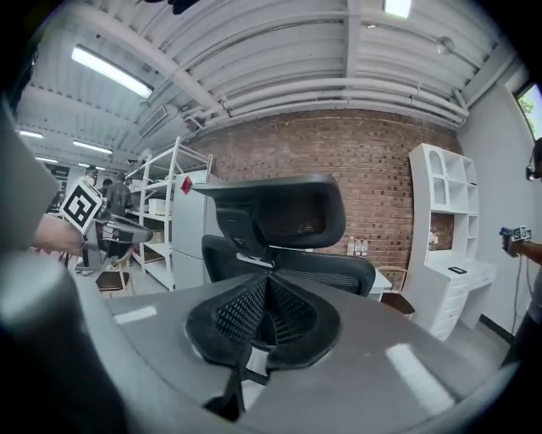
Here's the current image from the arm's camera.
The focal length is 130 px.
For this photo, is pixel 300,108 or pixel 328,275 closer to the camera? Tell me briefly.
pixel 328,275
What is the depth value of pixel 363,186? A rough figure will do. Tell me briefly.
Roughly 1.2 m.
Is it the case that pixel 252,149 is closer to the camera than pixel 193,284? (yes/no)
no
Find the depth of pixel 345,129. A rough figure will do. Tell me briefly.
About 1.3 m.
